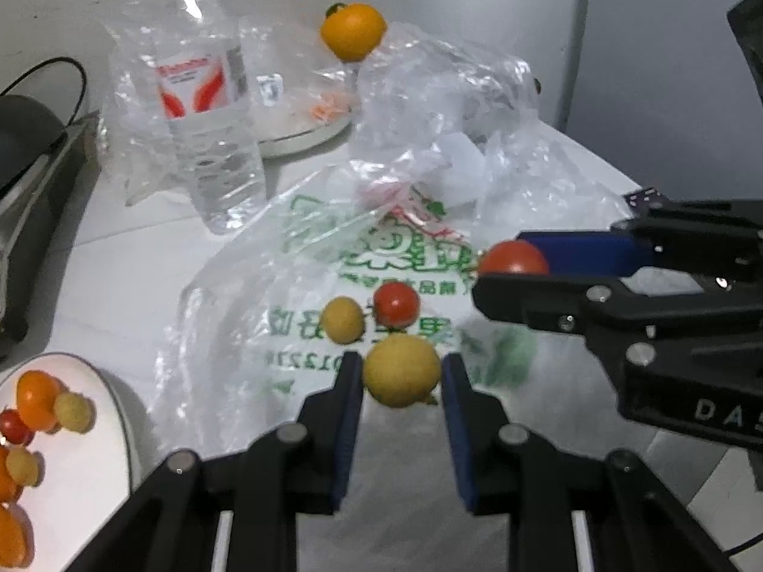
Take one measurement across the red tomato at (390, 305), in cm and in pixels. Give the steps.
Actual size ≈ 2.6 cm
Edge pixels: (373, 305), (419, 305)
Apparent size = 419 − 373 = 46 px
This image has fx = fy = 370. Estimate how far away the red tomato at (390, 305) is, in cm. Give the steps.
Depth = focal length × actual size ÷ apparent size = 370 × 2.6 ÷ 46 = 20.9 cm
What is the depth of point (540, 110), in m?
0.797
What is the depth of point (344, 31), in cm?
42.6
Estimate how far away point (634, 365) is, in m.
0.065
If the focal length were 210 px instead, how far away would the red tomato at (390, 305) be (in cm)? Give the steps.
Depth = focal length × actual size ÷ apparent size = 210 × 2.6 ÷ 46 = 11.9 cm
